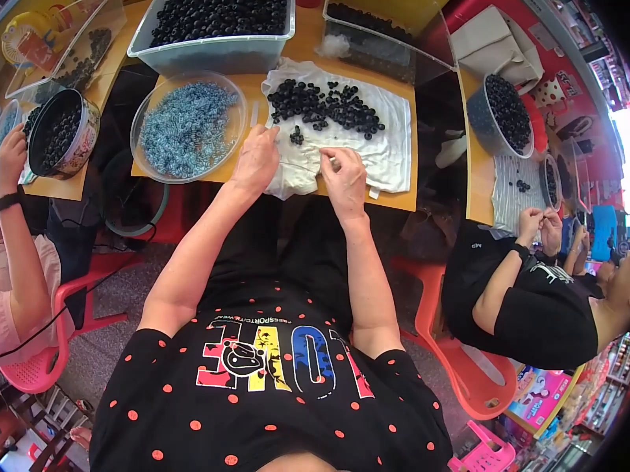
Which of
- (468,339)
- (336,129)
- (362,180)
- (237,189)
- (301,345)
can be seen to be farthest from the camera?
(468,339)

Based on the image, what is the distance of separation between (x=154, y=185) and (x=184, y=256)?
1.434ft

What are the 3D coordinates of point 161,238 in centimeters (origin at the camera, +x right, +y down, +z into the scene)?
(-43.3, 0.7, 59.1)

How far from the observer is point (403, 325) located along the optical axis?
108.2 cm

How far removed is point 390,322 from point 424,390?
0.172m

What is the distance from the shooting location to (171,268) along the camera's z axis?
0.992 ft

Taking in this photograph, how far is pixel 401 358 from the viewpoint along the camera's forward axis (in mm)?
307

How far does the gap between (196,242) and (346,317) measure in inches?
12.65

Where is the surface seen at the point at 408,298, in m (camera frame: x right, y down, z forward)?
(0.427, 0.280, 1.019)

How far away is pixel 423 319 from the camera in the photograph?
2.437 feet

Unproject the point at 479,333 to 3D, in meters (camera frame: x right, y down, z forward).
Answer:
(0.418, 0.243, 0.470)

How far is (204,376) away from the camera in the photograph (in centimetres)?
19.6

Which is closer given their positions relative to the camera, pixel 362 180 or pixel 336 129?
pixel 362 180

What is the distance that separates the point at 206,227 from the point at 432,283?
74.8 cm

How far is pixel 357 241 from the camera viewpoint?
398 millimetres

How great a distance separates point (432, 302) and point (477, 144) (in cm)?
51.9

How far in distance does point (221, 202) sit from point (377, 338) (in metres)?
0.326

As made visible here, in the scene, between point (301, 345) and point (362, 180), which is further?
point (362, 180)

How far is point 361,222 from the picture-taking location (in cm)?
40.0

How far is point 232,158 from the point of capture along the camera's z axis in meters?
0.373

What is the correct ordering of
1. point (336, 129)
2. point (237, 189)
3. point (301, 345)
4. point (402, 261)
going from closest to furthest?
1. point (301, 345)
2. point (237, 189)
3. point (336, 129)
4. point (402, 261)

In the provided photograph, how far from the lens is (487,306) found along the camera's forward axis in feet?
1.420

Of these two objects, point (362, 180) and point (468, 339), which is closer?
point (362, 180)
